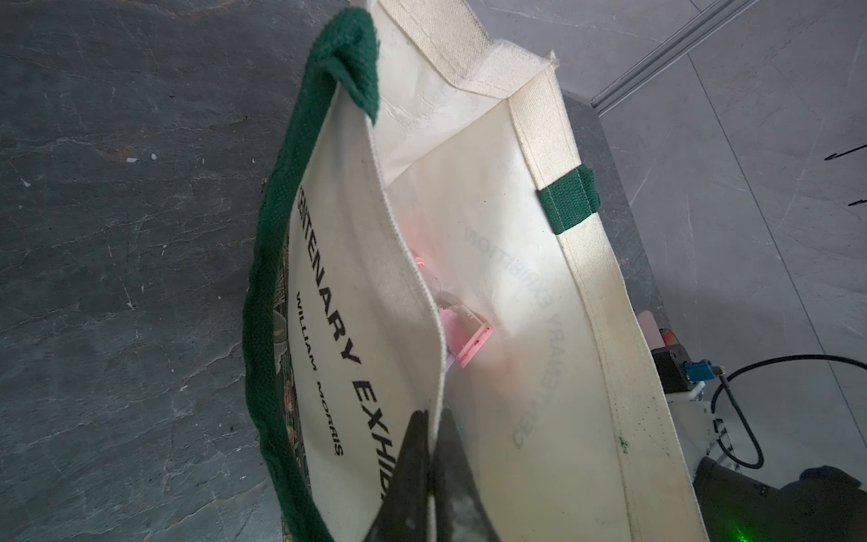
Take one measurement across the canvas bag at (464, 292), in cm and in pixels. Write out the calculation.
Real span ≈ 27.9 cm
Endpoints: (246, 362), (609, 247)
Apparent span = √((609 − 246)² + (362 − 247)²) = 381 px
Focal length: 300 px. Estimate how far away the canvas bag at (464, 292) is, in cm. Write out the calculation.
Distance from the camera = focal length × real span ÷ apparent span = 300 × 27.9 ÷ 381 = 22.0 cm
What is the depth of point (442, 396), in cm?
8.0
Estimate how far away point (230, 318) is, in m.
0.251
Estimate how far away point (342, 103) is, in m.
0.089
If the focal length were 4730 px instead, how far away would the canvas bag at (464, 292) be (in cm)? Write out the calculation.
Distance from the camera = focal length × real span ÷ apparent span = 4730 × 27.9 ÷ 381 = 346.4 cm
